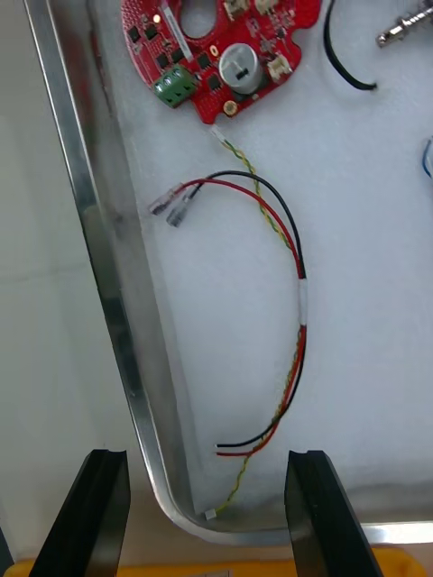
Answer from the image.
Q: If I drew a straight line from point (313,207) to point (400,329), how long would it be, in cm? Leave out the unit.
A: 7.7
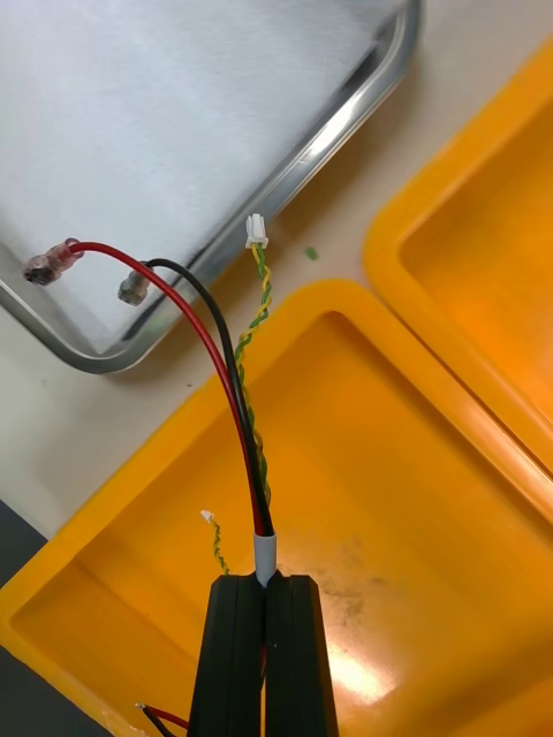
Q: If I drew a straight line from point (333,108) to point (89,569), how long would it be, in cm? Leave out the unit.
A: 34.1
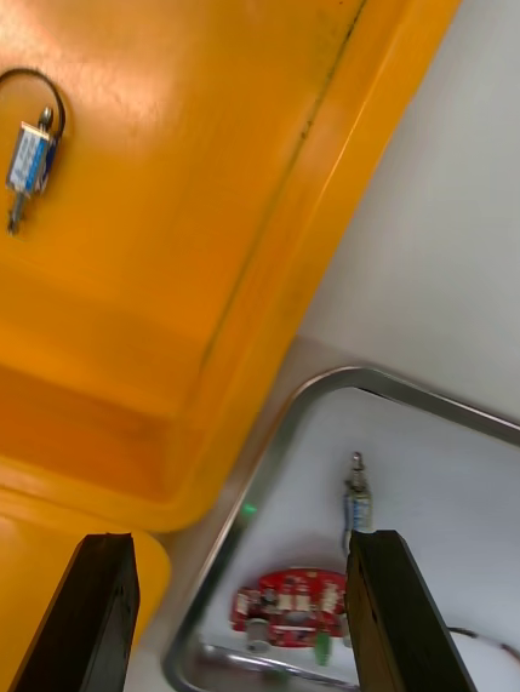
Q: If I drew a straight line from point (491,463) to point (423,85), how long would it be, in cm? Leave out the unit.
A: 22.7
